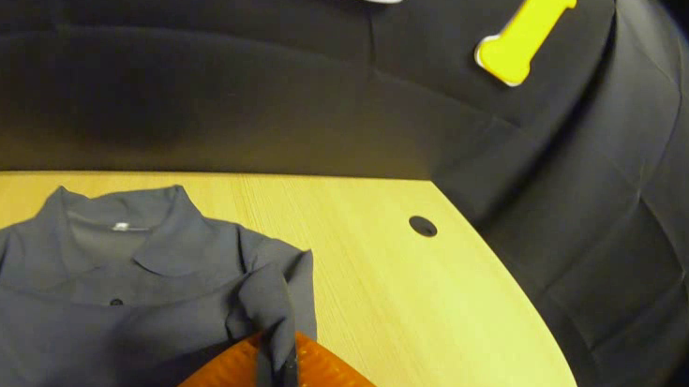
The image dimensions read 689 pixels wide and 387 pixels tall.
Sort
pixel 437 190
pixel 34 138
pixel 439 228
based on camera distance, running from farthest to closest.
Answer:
1. pixel 437 190
2. pixel 439 228
3. pixel 34 138

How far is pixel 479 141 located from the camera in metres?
0.52

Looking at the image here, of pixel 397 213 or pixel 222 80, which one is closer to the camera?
pixel 222 80

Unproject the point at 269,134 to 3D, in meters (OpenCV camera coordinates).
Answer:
(-0.090, -0.084, 0.356)

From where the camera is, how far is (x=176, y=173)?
371 mm

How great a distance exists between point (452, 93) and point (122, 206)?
18.35 inches

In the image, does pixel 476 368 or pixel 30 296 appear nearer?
pixel 30 296

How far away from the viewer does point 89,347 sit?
0.474 feet

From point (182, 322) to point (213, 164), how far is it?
0.828 ft

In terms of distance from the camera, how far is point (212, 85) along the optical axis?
10.48 inches

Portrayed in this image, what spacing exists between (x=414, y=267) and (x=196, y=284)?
0.929 feet

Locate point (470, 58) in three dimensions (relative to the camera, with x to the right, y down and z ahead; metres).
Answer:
(0.179, -0.201, 0.343)

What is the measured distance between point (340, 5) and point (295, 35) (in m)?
0.06

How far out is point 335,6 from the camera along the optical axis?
0.764 ft

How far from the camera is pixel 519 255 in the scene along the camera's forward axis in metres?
0.57

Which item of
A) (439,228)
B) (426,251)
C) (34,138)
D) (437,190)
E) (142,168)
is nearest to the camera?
(34,138)

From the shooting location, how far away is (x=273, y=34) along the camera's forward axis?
240 mm

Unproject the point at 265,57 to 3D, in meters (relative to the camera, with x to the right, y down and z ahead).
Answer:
(-0.070, -0.153, 0.260)

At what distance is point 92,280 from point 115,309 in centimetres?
5.4

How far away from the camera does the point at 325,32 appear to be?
0.837 ft

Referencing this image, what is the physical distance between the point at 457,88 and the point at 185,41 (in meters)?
0.35

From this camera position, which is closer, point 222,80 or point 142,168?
point 222,80

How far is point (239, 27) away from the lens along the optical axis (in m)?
0.22
